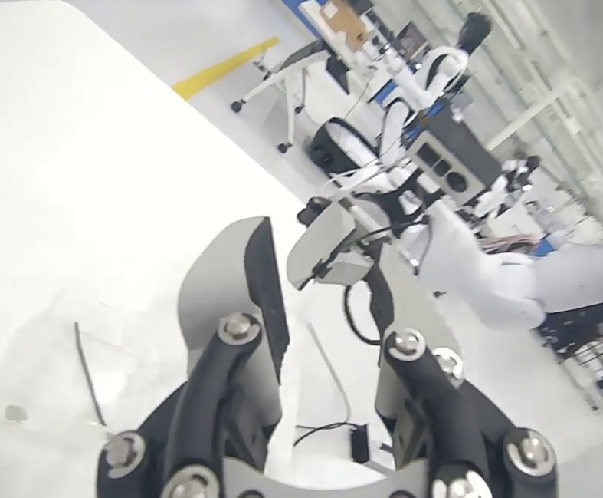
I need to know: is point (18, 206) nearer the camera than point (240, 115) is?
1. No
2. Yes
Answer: 2
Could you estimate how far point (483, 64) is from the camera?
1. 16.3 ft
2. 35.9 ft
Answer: 1
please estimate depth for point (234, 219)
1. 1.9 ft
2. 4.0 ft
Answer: 1
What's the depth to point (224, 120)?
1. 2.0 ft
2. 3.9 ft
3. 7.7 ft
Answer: 3
